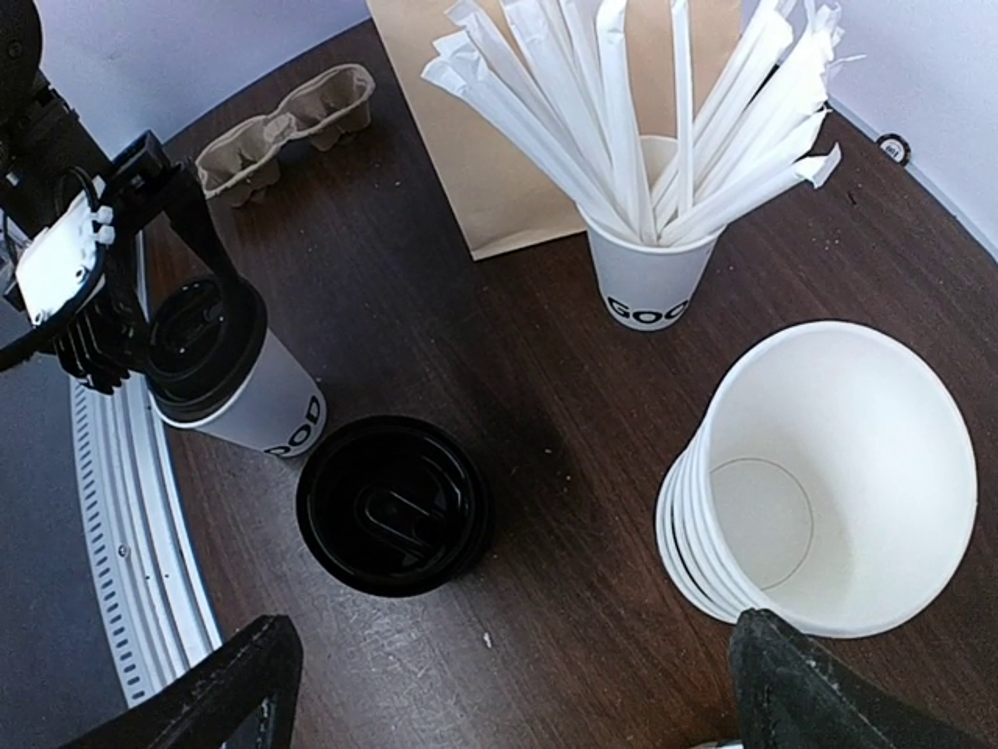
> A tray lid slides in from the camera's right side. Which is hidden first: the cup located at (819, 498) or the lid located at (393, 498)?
the cup
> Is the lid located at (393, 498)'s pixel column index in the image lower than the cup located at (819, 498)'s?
yes
